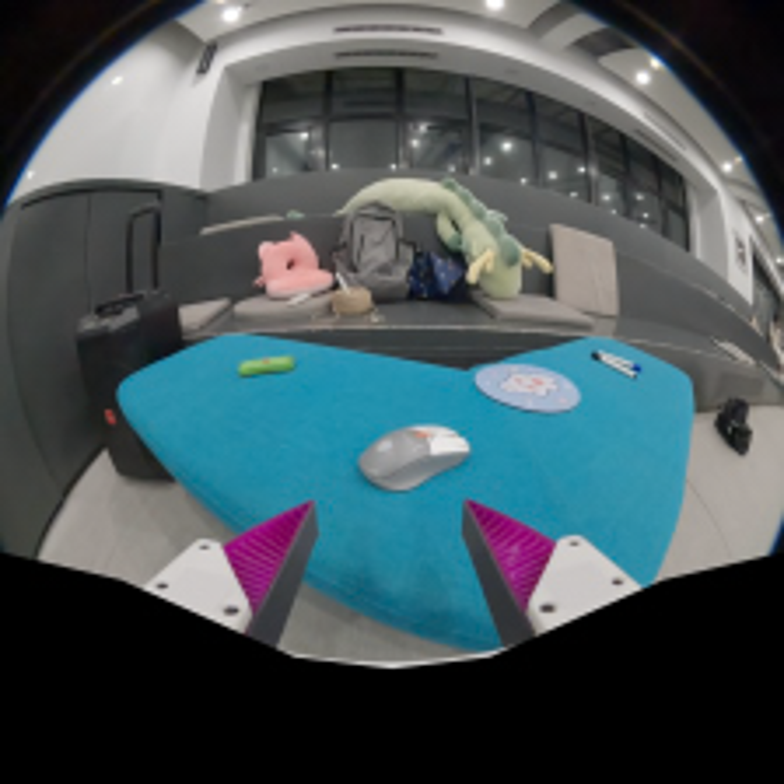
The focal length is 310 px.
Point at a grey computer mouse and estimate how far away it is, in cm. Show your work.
Location: (407, 460)
Opposite edges: (402, 431), (425, 478)
Apparent span = sqrt((425 - 402)^2 + (478 - 431)^2) = 52 px
Real span: about 5.6 cm
Depth = focal length * real span / apparent span = 310 * 5.6 / 52 = 33.4 cm
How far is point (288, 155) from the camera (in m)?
2.153
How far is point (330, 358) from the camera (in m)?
0.647
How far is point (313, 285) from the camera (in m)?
1.160
